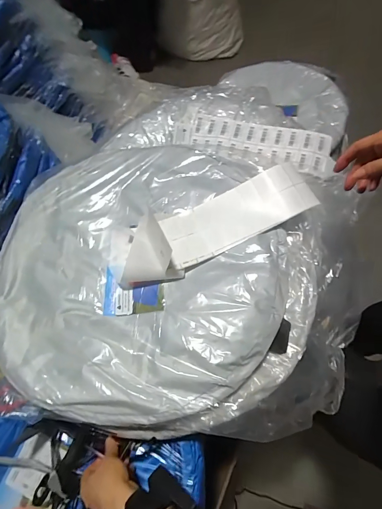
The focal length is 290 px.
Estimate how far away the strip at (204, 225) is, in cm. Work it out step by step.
Edges: (115, 272), (299, 173)
Physical size ≈ 38.5 cm
Apparent size = √((299 - 115)² + (272 - 173)²) = 209 px
Distance = focal length × physical size / apparent size = 290 × 38.5 / 209 = 53.4 cm
